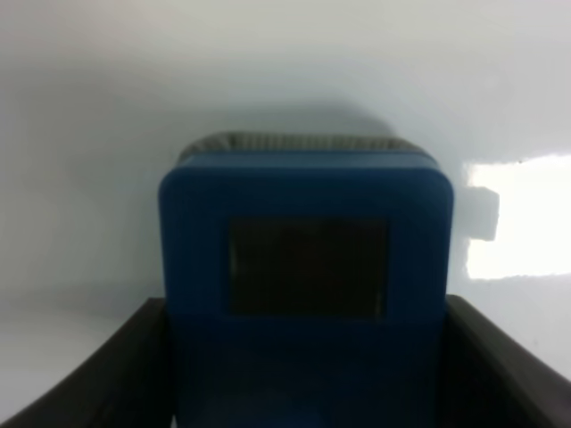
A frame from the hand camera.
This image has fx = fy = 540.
what is distance of the point at [288, 320] to the camera
Tell me briefly. The depth is 103 millimeters.
Give me the depth of the point at [334, 308]. Tell me briefly. 102 millimeters from the camera.
Work out how far the point at [111, 109] is from the camera's viewpoint. Tell me briefly. It's roughly 113 millimeters from the lens.
I'd like the distance from the camera to the eraser located at [305, 268]. Tell me briefly. Its depth is about 100 millimeters.
